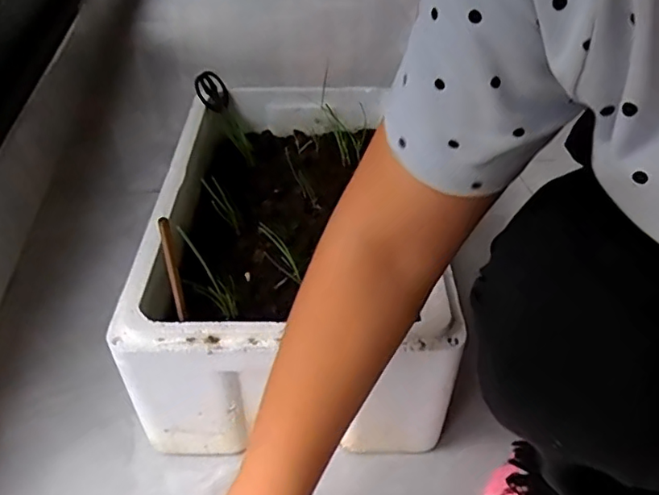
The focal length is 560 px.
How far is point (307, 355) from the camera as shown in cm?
33.8

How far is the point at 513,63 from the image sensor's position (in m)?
0.229

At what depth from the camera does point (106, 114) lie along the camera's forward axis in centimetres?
120.0

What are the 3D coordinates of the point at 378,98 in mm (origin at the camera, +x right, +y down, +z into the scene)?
(67, -205, 773)

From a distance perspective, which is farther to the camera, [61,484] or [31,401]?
[31,401]

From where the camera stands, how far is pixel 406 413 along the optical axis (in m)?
0.504

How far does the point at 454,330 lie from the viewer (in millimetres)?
464

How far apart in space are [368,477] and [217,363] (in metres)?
0.197

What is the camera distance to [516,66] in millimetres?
230

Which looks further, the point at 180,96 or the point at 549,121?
the point at 180,96

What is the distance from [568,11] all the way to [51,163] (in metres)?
0.882

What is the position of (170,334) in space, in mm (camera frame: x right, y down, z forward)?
(-130, 71, 457)

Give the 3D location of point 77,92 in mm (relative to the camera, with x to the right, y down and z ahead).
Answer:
(-483, -298, 1075)

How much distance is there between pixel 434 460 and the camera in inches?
21.95

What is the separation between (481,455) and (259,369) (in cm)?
25.2

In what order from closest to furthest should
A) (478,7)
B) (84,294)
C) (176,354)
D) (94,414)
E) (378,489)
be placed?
(478,7), (176,354), (378,489), (94,414), (84,294)

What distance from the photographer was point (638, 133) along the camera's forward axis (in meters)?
0.193

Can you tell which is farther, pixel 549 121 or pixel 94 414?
pixel 94 414

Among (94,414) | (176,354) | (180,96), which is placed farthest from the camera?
(180,96)

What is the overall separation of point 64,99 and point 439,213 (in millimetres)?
917

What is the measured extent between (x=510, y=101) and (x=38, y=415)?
0.582 m

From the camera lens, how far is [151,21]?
4.979 feet

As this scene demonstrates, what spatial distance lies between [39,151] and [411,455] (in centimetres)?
70.6
